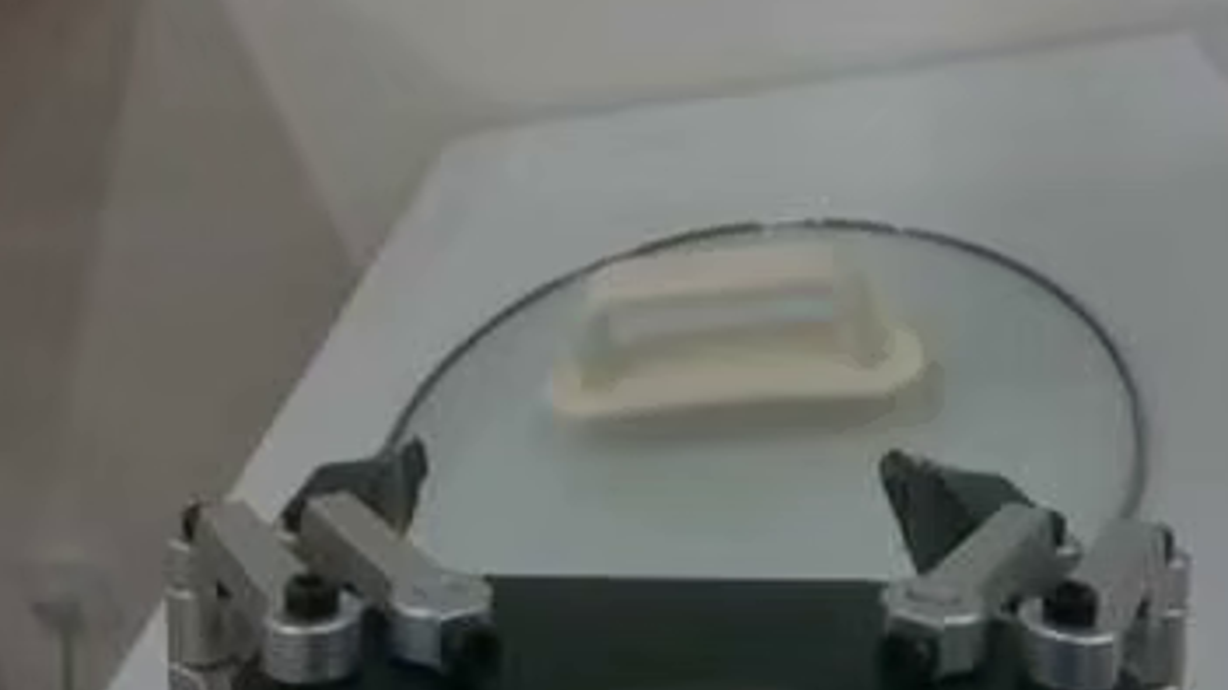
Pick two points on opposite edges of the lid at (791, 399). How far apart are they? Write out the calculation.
True size ≈ 28.6 cm
Edges: (418, 399), (1138, 399)
Size in the image = 1138 - 418 = 720 px
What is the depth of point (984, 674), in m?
0.146
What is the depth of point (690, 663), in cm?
14.7
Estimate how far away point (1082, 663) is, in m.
0.142
